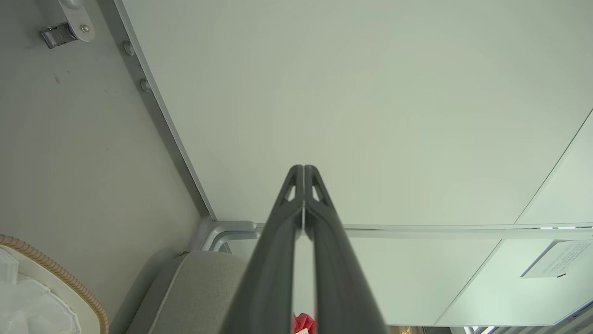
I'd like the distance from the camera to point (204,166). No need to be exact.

Depth: 29 inches.

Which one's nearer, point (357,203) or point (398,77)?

Point (398,77), it seems.

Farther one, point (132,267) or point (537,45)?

Point (132,267), I'd say.

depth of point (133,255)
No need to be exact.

Its depth is about 24 inches.

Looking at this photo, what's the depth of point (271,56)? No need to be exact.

The camera is 21 inches from point (271,56).

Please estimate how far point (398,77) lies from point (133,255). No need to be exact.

roughly 32 inches

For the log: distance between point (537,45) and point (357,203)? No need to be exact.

Around 24 inches.

